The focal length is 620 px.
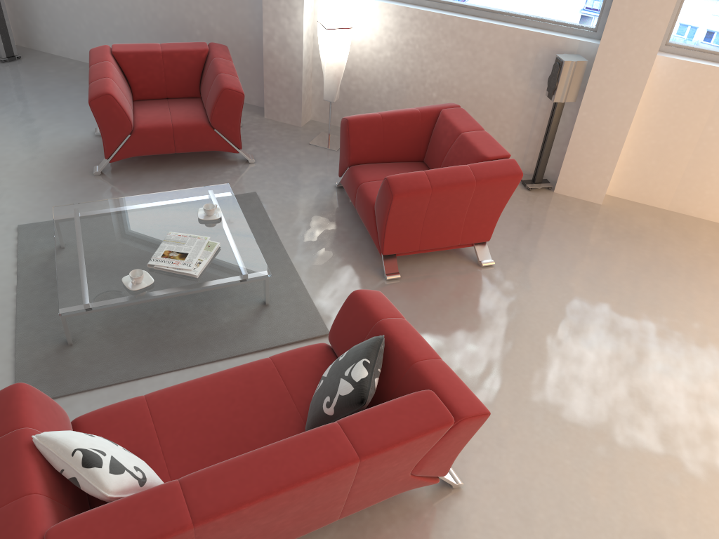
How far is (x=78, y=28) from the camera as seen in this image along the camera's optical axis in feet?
21.6

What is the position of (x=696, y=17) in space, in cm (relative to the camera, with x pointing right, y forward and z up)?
(244, 450, 182)

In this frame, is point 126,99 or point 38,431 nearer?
point 38,431

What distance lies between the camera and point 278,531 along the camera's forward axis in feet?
7.72

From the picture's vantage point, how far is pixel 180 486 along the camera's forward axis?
207 cm

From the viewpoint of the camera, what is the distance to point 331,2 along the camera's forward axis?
4864 mm

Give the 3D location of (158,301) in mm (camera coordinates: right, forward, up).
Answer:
(-1239, 3835, -197)

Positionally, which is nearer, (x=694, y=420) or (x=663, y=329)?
(x=694, y=420)

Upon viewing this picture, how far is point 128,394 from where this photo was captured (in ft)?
10.7

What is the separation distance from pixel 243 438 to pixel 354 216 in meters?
2.45

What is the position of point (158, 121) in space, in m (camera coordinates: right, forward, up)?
(-1.59, 4.91, 1.17)

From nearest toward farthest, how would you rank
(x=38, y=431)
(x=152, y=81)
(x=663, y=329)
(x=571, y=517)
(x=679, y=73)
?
(x=38, y=431) → (x=571, y=517) → (x=663, y=329) → (x=679, y=73) → (x=152, y=81)

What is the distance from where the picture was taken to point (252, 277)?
3641mm

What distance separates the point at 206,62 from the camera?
5369 millimetres

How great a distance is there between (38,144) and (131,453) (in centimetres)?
381

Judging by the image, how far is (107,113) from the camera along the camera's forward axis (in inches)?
184

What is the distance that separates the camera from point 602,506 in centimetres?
296

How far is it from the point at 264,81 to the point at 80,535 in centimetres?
468

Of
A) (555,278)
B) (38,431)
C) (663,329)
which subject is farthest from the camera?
(555,278)

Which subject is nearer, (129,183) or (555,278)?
(555,278)

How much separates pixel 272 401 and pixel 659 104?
384 cm

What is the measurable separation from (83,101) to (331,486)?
516 cm

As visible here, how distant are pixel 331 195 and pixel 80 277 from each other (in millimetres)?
2097
